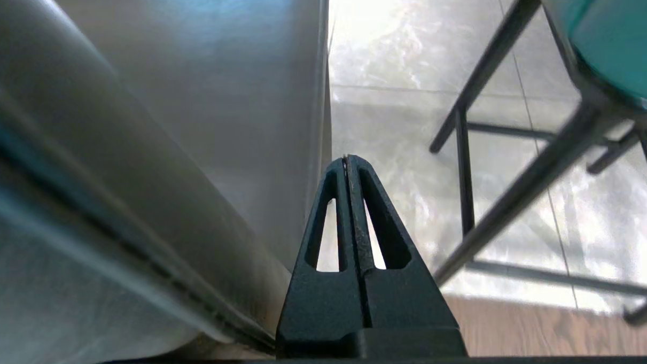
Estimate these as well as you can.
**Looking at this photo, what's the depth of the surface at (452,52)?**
Its depth is about 116.2 centimeters.

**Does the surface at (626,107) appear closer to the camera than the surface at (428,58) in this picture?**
Yes

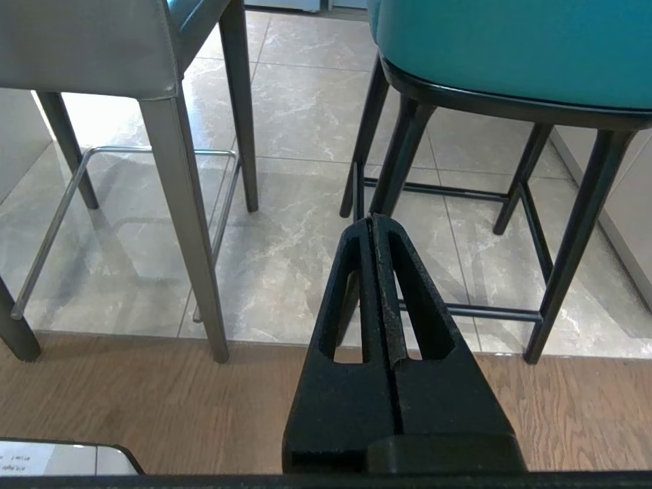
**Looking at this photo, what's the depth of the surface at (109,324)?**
Its depth is about 87.6 centimeters.

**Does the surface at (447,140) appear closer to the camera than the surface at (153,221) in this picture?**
No

